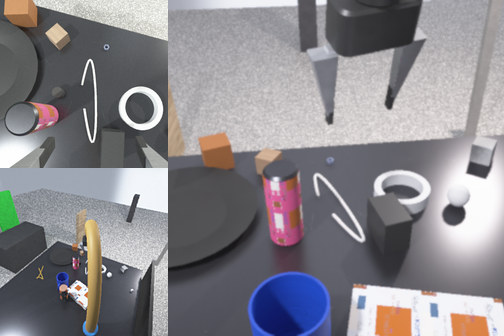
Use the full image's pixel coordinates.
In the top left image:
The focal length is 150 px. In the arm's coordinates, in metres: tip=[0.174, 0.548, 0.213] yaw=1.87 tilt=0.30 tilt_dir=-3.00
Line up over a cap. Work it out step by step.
Cap: pixel (58, 92)
Where the gripper would land: (95, 125)
Gap right in the picture ≈ -0.086 m
Gap up in the picture ≈ 0.074 m
Picture right, in the arm's axes = (cos(yaw), sin(yaw)) = (cos(1.87), sin(1.87)) = (-0.295, 0.956)
Picture up, in the arm's axes = (-sin(yaw), cos(yaw)) = (-0.956, -0.295)
Move = gap right × picture right + gap up × picture up = -0.086 × (-0.295, 0.956) + 0.074 × (-0.956, -0.295) = (-0.045, -0.104) m
New position = tip + move = (0.174, 0.548) + (-0.045, -0.104) = (0.129, 0.444) m
Distance to move = √((-0.045)² + (-0.104)²) = 0.113 m
Already lined up (within 0.02 m)? 0.113 ≥ 0.02, so no
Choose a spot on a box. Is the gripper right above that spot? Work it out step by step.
Box: pixel (112, 148)
Where the gripper would land: (95, 125)
Gap right in the picture ≈ 0.033 m
Gap up in the picture ≈ -0.040 m
Picture right, in the arm's axes = (cos(yaw), sin(yaw)) = (cos(1.87), sin(1.87)) = (-0.295, 0.956)
Picture up, in the arm's axes = (-sin(yaw), cos(yaw)) = (-0.956, -0.295)
Move = gap right × picture right + gap up × picture up = 0.033 × (-0.295, 0.956) + (-0.040) × (-0.956, -0.295) = (0.029, 0.043) m
New position = tip + move = (0.174, 0.548) + (0.029, 0.043) = (0.203, 0.591) m
Distance to move = √(0.029² + 0.043²) = 0.052 m
Lined up (within 0.02 m)? 0.052 ≥ 0.02, so no
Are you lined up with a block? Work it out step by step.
Block: pixel (58, 36)
Where the gripper would land: (95, 125)
Gap right in the picture ≈ -0.088 m
Gap up in the picture ≈ 0.207 m
Picture right, in the arm's axes = (cos(yaw), sin(yaw)) = (cos(1.87), sin(1.87)) = (-0.295, 0.956)
Picture up, in the arm's axes = (-sin(yaw), cos(yaw)) = (-0.956, -0.295)
Move = gap right × picture right + gap up × picture up = -0.088 × (-0.295, 0.956) + 0.207 × (-0.956, -0.295) = (-0.172, -0.145) m
New position = tip + move = (0.174, 0.548) + (-0.172, -0.145) = (0.002, 0.403) m
Distance to move = √((-0.172)² + (-0.145)²) = 0.225 m
Lined up (within 0.02 m)? 0.225 ≥ 0.02, so no
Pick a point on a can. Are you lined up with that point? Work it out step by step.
Can: pixel (29, 118)
Where the gripper would land: (95, 125)
Gap right in the picture ≈ -0.100 m
Gap up in the picture ≈ 0.021 m
Picture right, in the arm's axes = (cos(yaw), sin(yaw)) = (cos(1.87), sin(1.87)) = (-0.295, 0.956)
Picture up, in the arm's axes = (-sin(yaw), cos(yaw)) = (-0.956, -0.295)
Move = gap right × picture right + gap up × picture up = -0.100 × (-0.295, 0.956) + 0.021 × (-0.956, -0.295) = (0.009, -0.102) m
New position = tip + move = (0.174, 0.548) + (0.009, -0.102) = (0.183, 0.446) m
Distance to move = √(0.009² + (-0.102)²) = 0.102 m
Lined up (within 0.02 m)? 0.102 ≥ 0.02, so no
